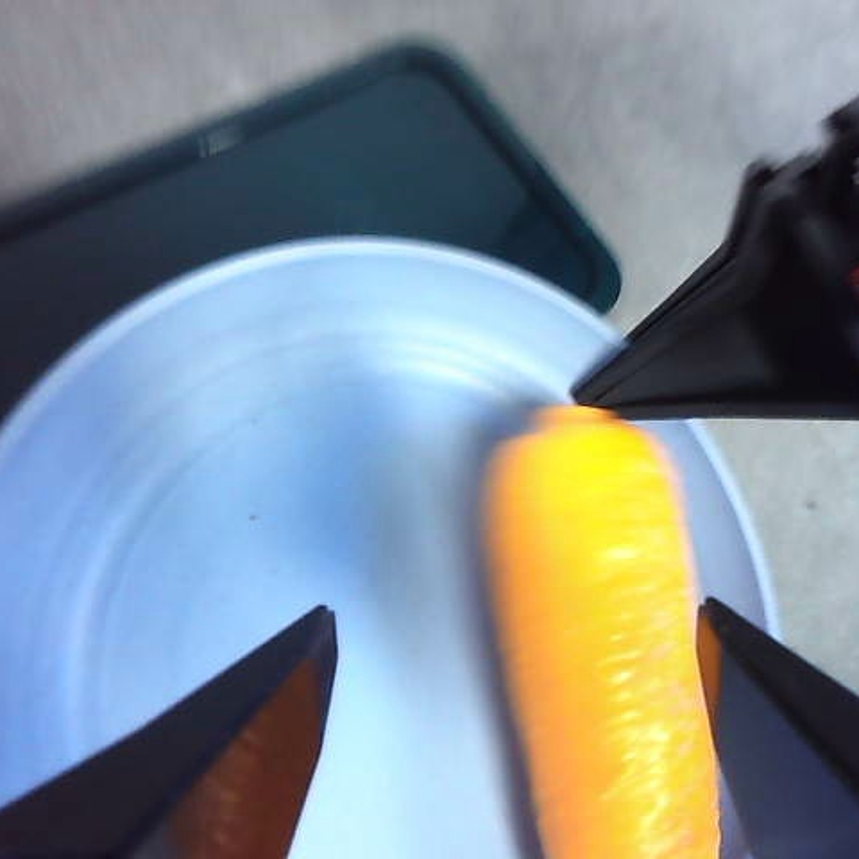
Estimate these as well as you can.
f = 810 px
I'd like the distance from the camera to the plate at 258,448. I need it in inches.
9.5 inches
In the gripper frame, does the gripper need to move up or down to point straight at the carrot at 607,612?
down
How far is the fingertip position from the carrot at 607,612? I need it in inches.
3.8 inches
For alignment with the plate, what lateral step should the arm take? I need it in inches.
3.1 inches to the left
